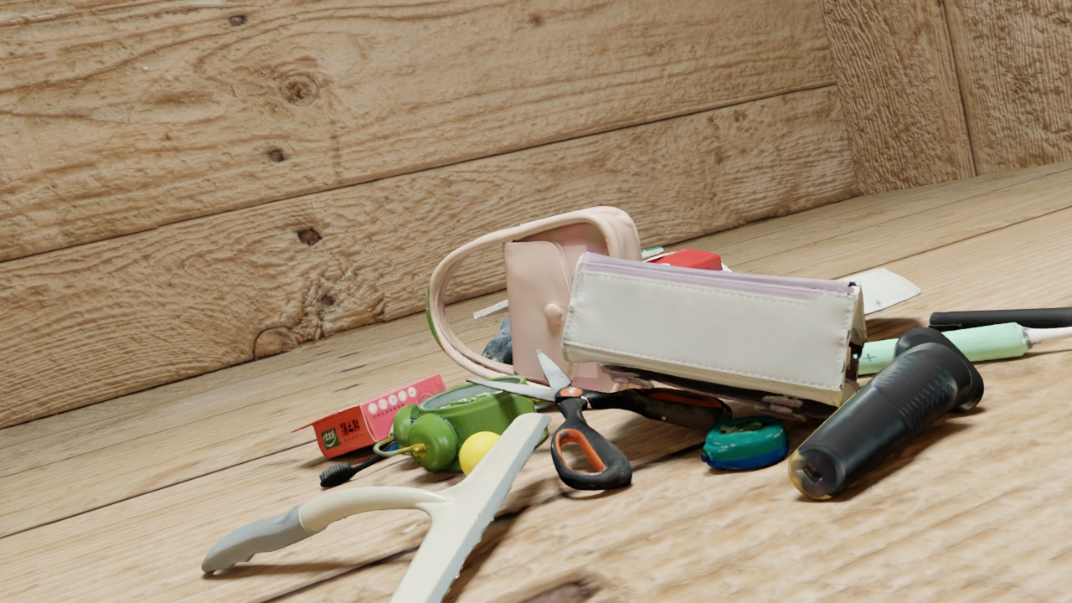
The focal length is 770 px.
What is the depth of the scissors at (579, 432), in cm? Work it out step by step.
Opposite edges: (469, 380), (730, 413)
True size across the view ≈ 20.8 cm
Apparent size = √((730 − 469)² + (413 − 380)²) = 263 px
Depth = focal length × true size / apparent size = 770 × 20.8 / 263 = 60.9 cm
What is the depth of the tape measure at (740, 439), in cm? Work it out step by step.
Opposite edges: (702, 448), (788, 442)
True size across the view ≈ 5.8 cm
Apparent size = √((788 − 702)² + (448 − 442)²) = 86 px
Depth = focal length × true size / apparent size = 770 × 5.8 / 86 = 51.9 cm
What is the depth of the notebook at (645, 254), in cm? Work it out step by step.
Opposite edges: (473, 314), (664, 249)
True size across the view ≈ 25.5 cm
Apparent size = √((664 − 473)² + (314 − 249)²) = 202 px
Depth = focal length × true size / apparent size = 770 × 25.5 / 202 = 97.2 cm
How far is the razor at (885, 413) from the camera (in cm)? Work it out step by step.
Opposite edges: (790, 479), (971, 362)
True size across the view ≈ 13.1 cm
Apparent size = √((971 − 790)² + (479 − 362)²) = 216 px
Depth = focal length × true size / apparent size = 770 × 13.1 / 216 = 46.7 cm
